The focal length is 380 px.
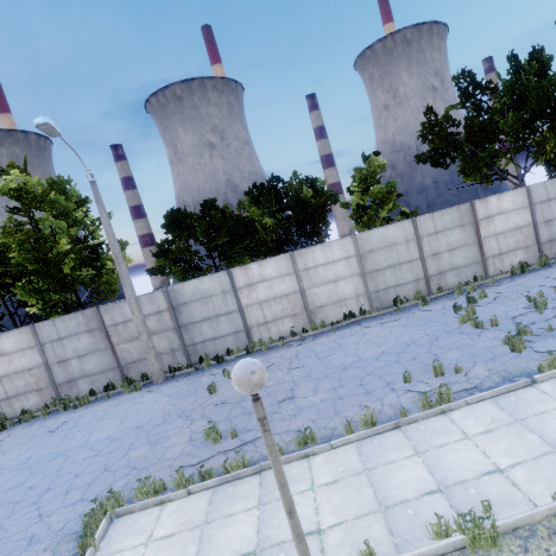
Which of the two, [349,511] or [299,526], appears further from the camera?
[349,511]

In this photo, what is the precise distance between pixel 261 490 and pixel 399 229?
42.5 ft

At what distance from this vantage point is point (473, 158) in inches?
846

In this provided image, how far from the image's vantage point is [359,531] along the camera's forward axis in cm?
552

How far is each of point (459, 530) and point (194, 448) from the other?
22.2 feet

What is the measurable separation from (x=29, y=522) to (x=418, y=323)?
12.4m

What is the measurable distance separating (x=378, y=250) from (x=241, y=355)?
7.75m

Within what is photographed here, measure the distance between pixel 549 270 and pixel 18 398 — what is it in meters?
23.9

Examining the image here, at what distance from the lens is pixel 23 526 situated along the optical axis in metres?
8.74

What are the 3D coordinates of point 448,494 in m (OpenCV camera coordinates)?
(2.63, 3.34, 5.61)

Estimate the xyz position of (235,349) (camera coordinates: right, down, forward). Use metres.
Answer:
(-1.77, 3.17, 16.93)

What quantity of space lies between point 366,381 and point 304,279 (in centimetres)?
758

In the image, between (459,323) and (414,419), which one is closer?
(414,419)

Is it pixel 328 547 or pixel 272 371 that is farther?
pixel 272 371

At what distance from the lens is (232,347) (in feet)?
57.8

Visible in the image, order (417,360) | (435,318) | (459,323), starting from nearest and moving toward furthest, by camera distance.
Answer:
(417,360) → (459,323) → (435,318)

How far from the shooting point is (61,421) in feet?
50.7

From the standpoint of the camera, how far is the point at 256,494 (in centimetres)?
717

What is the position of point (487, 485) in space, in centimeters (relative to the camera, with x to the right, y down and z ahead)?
(322, 318, 552)

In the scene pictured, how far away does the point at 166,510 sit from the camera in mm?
7617

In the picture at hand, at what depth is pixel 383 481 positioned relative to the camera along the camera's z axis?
251 inches

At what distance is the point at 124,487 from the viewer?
8.99 meters

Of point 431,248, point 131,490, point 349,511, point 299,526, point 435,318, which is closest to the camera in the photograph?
point 299,526
